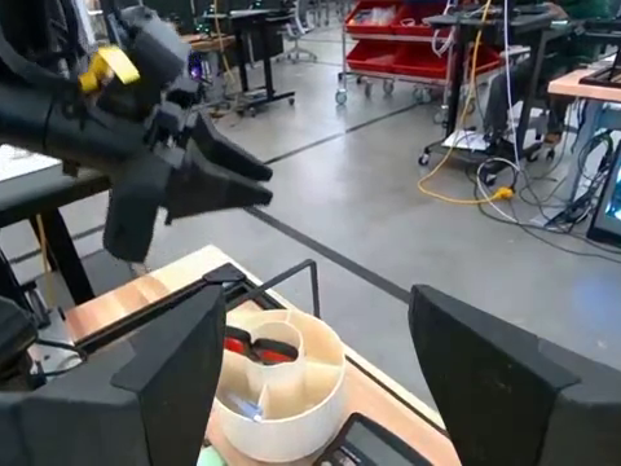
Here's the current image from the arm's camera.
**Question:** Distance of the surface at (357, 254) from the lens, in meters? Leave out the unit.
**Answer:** 2.357

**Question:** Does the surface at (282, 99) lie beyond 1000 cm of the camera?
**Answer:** No

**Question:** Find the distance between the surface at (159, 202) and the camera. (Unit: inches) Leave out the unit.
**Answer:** 10.1

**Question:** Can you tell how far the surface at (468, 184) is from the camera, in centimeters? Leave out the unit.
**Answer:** 297.3

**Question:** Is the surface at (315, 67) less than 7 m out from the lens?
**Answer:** Yes

